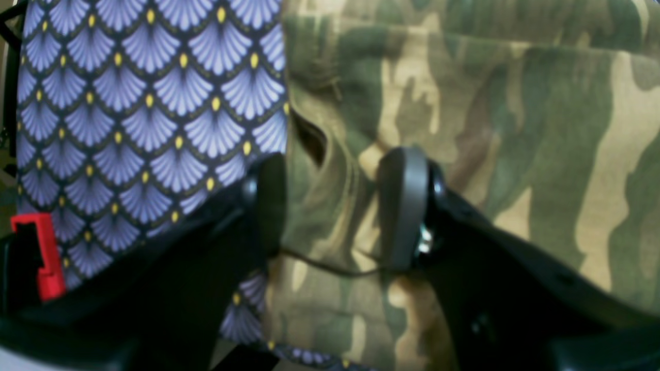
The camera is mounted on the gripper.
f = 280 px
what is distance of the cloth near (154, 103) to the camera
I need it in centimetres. 14.4 cm.
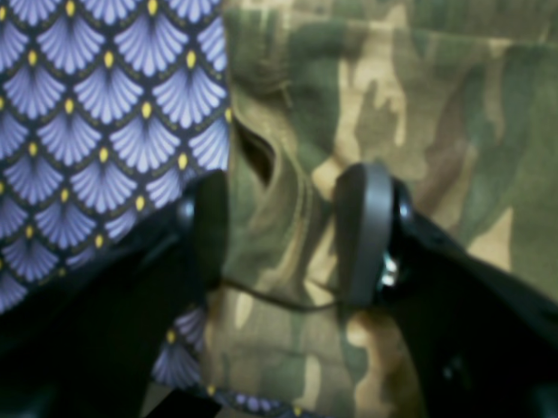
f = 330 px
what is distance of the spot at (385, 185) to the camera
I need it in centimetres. 8.6 cm.
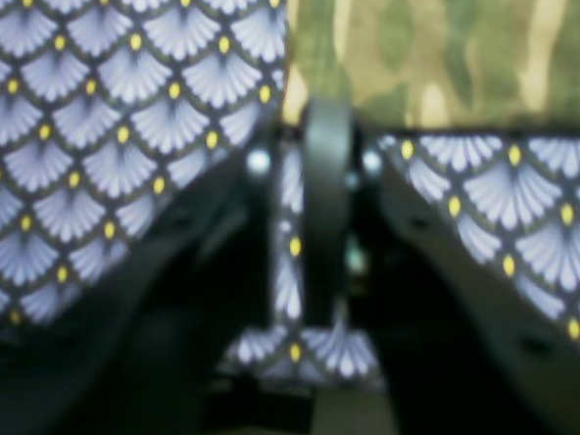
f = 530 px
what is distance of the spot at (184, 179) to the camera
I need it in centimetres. 21.8 cm.
